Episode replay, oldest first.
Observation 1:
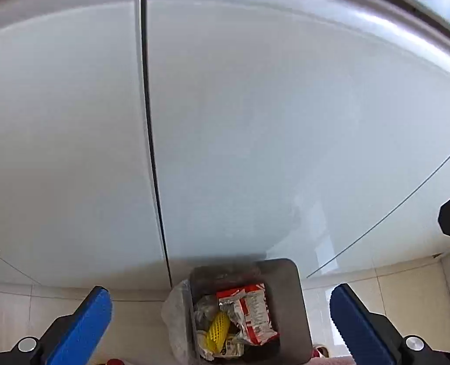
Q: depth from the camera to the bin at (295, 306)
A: 0.424 m.
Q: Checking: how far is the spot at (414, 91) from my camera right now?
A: 0.181 m.
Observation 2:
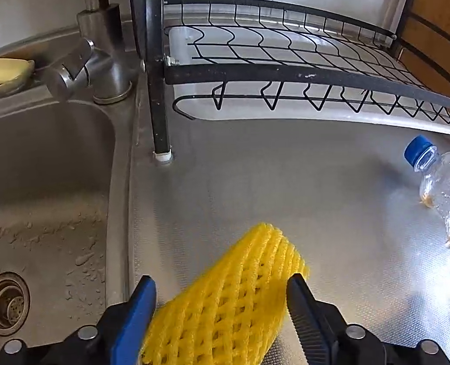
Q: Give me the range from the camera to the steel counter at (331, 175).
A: 0.193 m.
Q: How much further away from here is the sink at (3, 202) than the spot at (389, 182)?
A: 0.157 m.
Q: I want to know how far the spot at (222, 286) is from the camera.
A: 0.104 m.
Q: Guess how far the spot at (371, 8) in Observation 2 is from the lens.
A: 0.341 m.
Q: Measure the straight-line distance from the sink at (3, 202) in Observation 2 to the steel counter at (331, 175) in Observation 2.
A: 0.495 m.
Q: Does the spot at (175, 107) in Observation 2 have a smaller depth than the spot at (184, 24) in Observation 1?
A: No.
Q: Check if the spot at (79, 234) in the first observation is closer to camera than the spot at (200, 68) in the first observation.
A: No.
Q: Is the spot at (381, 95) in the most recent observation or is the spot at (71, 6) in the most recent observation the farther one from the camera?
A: The spot at (71, 6) in the most recent observation.
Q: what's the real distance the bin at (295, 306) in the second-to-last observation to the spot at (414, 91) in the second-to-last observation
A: 0.388 m.
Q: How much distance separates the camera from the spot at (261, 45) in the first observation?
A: 0.152 m.
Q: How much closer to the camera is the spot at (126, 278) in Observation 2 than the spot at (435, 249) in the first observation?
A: 0.563 m.
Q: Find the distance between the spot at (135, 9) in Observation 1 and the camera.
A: 0.123 m.
